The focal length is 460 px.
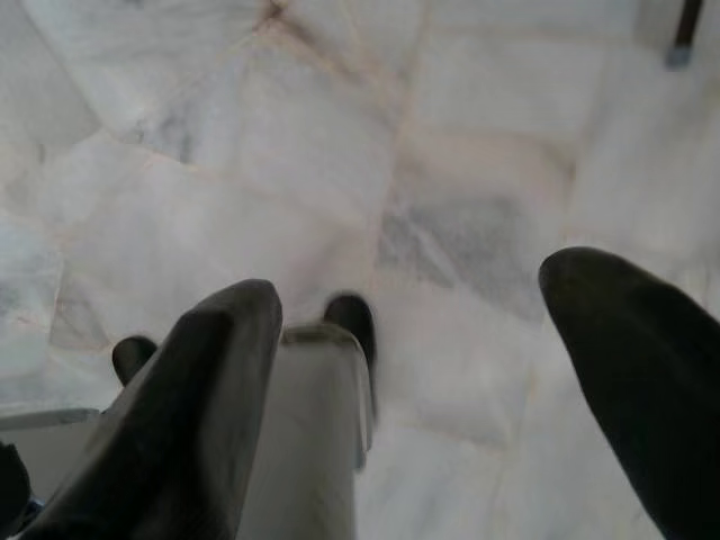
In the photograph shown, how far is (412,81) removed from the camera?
0.627 m

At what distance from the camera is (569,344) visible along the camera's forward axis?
90 millimetres

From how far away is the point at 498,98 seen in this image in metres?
0.619

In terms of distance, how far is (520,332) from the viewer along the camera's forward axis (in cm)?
62.0

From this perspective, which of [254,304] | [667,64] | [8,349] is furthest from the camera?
[8,349]

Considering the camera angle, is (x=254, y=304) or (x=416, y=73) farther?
(x=416, y=73)

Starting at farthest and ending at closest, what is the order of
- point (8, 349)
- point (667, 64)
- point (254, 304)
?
point (8, 349)
point (667, 64)
point (254, 304)

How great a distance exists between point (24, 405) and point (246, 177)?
0.480 meters

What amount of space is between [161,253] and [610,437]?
26.25 inches

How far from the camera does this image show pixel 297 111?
641mm

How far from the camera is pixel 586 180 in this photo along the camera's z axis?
61.3 centimetres

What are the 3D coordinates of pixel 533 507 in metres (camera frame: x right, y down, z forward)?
(0.241, 0.343, 0.619)

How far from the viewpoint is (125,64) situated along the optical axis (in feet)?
2.177

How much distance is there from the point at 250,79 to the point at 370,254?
0.993 ft

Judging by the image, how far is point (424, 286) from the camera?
630 millimetres

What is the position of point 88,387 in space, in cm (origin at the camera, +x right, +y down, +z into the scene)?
(-39.8, 18.9, 66.4)

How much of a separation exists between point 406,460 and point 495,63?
0.561 metres

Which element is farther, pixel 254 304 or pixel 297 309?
pixel 297 309

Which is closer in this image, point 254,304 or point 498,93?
point 254,304

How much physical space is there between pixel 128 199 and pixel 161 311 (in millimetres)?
170

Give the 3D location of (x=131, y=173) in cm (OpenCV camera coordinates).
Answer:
(-33.3, -12.5, 66.3)

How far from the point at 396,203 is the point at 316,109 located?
173 millimetres

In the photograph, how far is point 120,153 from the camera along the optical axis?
0.665 m
